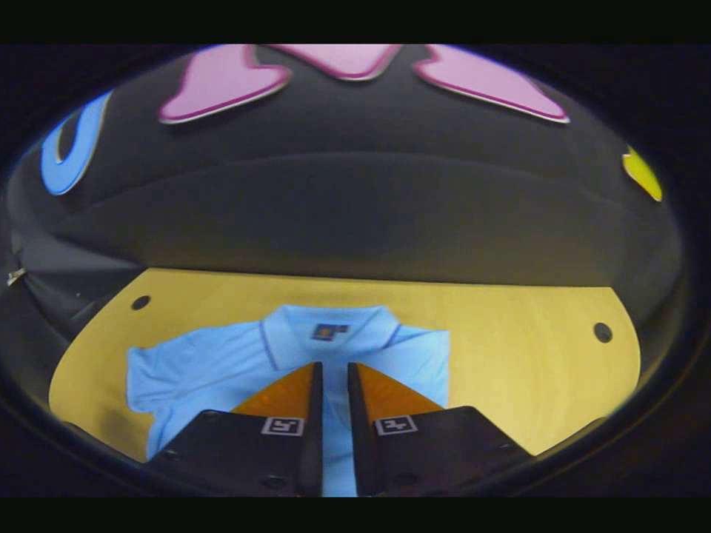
Q: In this picture, how far from the camera is the spot at pixel x=284, y=289? In centimetres, please. Format: JSON
A: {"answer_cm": 35}
Q: Quick one: depth of the spot at pixel x=341, y=380? In centimetres, please. Format: JSON
A: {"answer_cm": 22}
Q: What's the spatial distance between the spot at pixel x=235, y=216 and the spot at pixel x=184, y=146? In centimetres, please. Format: JSON
A: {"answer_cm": 12}
